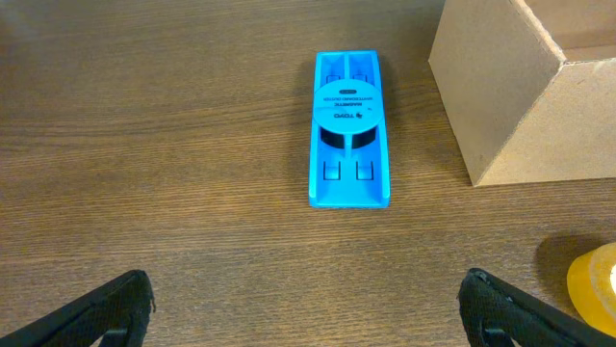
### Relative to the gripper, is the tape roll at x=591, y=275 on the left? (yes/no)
No

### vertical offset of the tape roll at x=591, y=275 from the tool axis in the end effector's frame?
4.6 cm down

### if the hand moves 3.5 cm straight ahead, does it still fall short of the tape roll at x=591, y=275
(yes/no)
Yes

